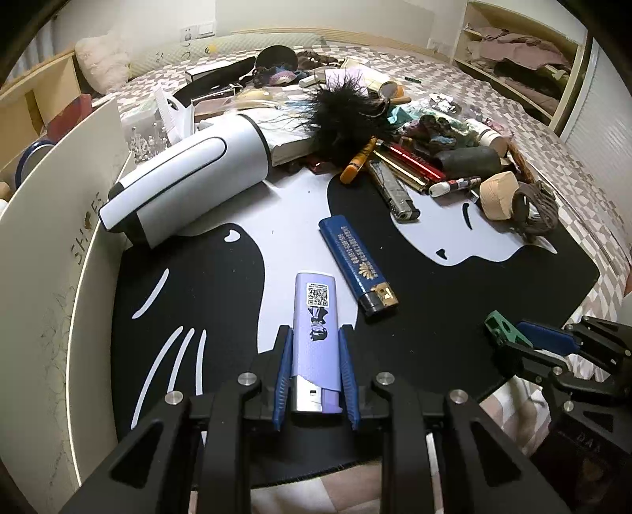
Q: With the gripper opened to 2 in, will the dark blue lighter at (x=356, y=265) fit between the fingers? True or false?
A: True.
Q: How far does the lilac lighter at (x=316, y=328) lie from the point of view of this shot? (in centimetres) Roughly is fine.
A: Roughly 12 cm.
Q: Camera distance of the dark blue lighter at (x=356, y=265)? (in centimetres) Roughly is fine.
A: Roughly 15 cm.
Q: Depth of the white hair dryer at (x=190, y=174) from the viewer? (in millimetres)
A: Roughly 145 mm.
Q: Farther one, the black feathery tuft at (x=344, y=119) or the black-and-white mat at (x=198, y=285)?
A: The black feathery tuft.
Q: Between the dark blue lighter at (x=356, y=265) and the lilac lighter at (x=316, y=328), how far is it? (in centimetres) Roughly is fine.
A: Roughly 5 cm.
